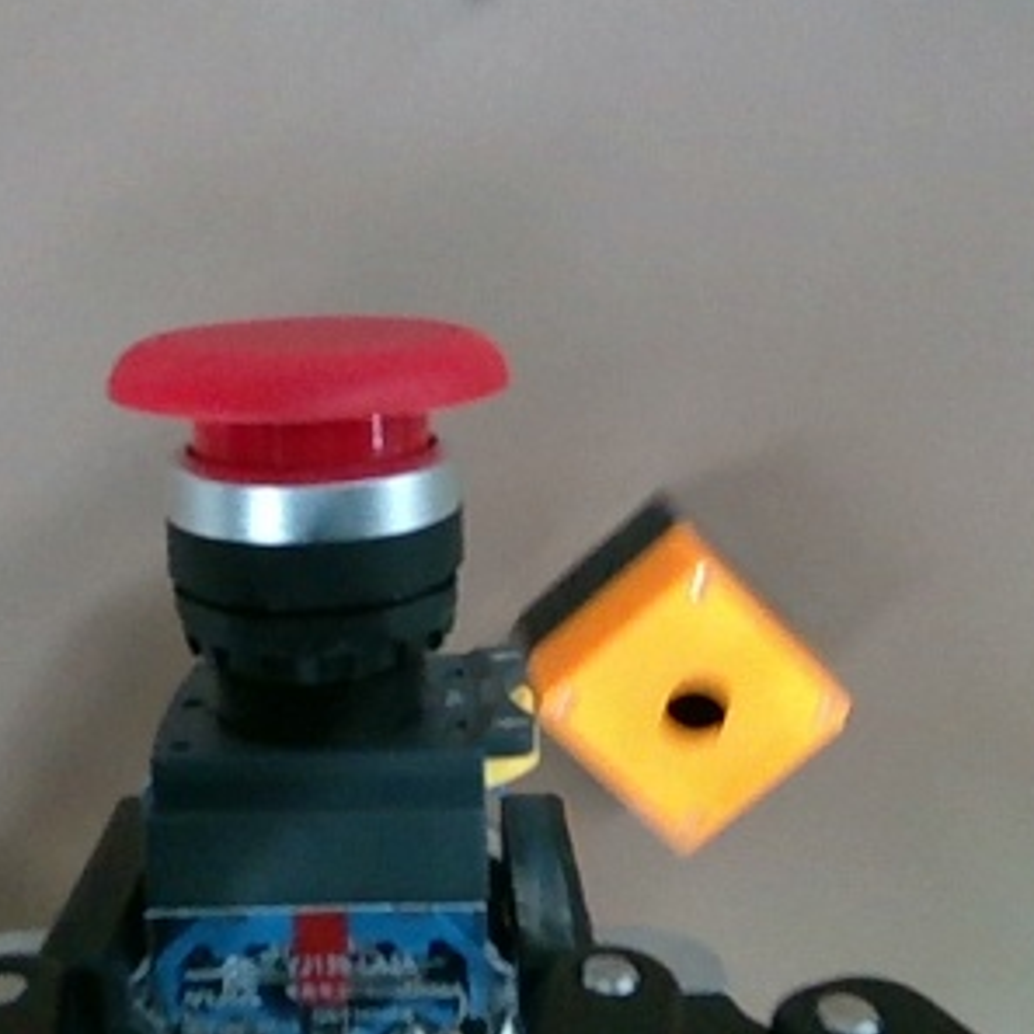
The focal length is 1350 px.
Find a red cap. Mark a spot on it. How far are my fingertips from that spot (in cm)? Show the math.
Where the fingertips would meet: pixel (337, 864), depth ~ 16.4 cm
Red cap: pixel (297, 402), depth ~ 12.8 cm
Forward = object depth - fingertip depth = 12.8 - 16.4 = -3.6 cm
Right of the fingertips ~ -0.1 cm
Down from the fingertips ~ -5.7 cm
Distance = sqrt(forward**2 + right**2 + down**2) = sqrt((-3.6)**2 + (-0.1)**2 + (-5.7)**2) = 6.7 cm
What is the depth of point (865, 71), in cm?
44.5
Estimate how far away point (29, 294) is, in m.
0.453
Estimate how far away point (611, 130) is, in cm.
44.7
